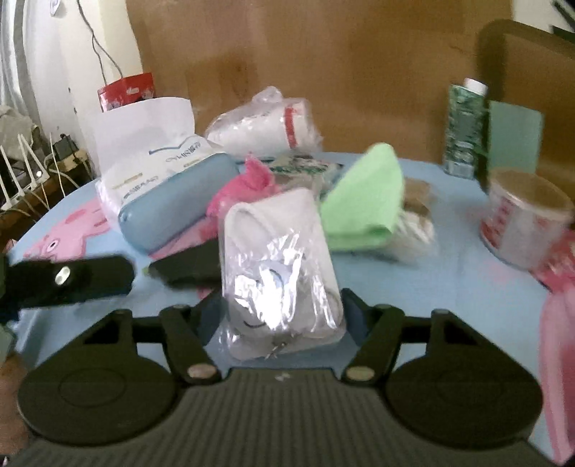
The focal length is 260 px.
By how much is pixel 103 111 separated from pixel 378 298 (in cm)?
52.4

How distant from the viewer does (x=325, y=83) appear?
373mm

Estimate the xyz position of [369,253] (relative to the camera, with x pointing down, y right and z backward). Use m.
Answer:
(0.018, 0.065, -0.188)

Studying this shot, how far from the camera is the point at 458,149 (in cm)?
27.2

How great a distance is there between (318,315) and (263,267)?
0.108ft

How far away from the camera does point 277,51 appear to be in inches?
14.64

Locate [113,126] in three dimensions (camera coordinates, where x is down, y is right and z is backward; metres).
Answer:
(-0.103, -0.166, -0.216)

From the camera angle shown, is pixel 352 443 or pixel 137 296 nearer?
pixel 352 443

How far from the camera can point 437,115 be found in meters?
0.319

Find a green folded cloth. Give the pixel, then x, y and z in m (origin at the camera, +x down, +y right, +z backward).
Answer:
(367, 201), at (-0.018, 0.057, -0.170)

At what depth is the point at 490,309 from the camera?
0.123m

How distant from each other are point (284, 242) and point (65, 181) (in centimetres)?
68.6

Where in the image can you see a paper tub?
(521, 223)

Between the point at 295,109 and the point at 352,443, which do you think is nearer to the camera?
the point at 352,443

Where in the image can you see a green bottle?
(464, 129)

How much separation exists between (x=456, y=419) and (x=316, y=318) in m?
0.080

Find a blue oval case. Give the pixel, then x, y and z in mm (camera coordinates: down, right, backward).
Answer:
(176, 205), at (-23, -96, -237)

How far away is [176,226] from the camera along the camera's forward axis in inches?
9.40

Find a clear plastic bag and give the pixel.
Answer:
(277,266)

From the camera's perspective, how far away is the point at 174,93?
1.674 feet

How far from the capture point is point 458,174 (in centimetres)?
28.1

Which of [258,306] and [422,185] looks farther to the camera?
[422,185]
